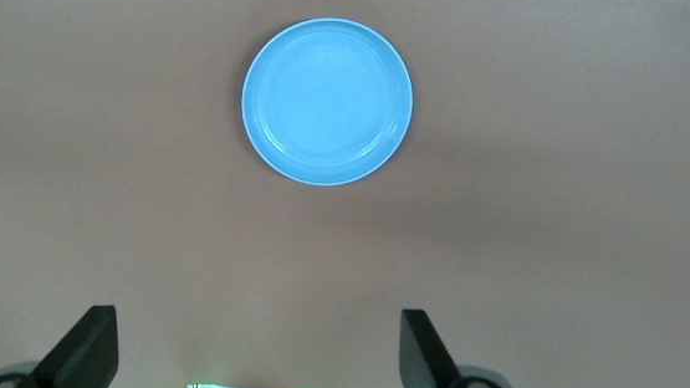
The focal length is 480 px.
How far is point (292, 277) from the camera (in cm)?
64.6
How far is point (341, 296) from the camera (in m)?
0.66
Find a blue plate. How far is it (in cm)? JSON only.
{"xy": [326, 91], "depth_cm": 56.9}
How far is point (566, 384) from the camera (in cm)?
69.8
